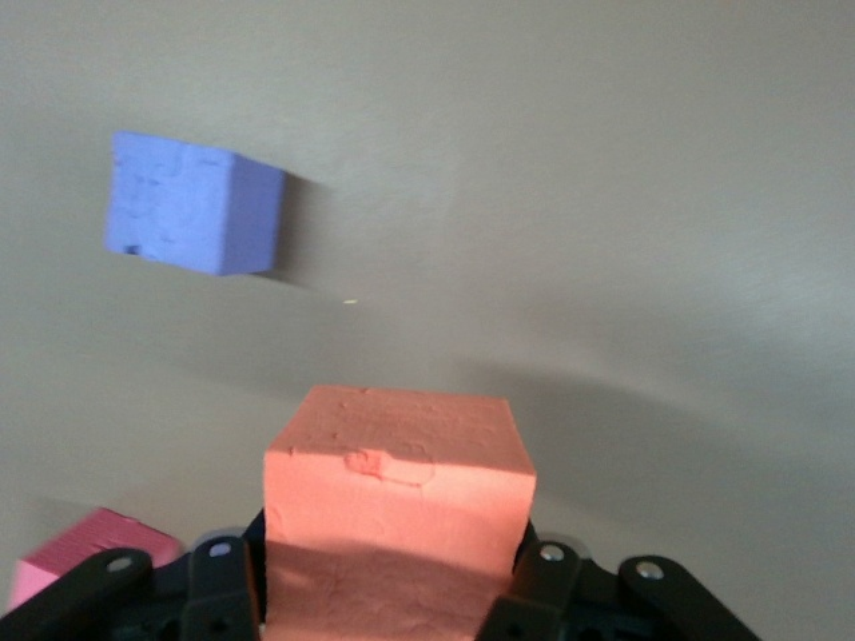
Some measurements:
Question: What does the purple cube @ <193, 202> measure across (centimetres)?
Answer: 5.8 centimetres

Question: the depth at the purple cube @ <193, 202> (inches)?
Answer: 9.5 inches

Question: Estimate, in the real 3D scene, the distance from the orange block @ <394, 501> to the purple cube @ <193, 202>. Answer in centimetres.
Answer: 18.8 centimetres

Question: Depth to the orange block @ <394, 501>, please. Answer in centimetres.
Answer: 12.0 centimetres

